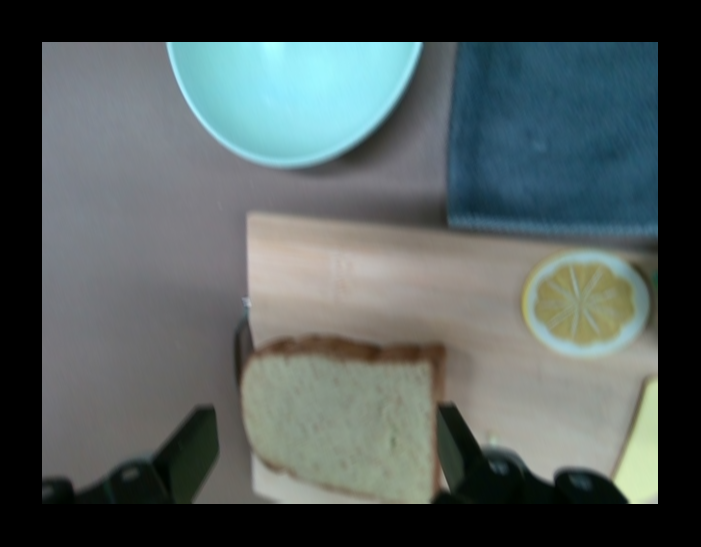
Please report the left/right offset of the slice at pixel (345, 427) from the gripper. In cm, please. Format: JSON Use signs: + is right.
{"right_cm": 0.7}
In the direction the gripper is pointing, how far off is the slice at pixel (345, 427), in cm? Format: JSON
{"estimate_cm": 7.9}
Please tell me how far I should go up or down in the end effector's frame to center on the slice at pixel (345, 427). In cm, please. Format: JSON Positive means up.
{"up_cm": -5.2}
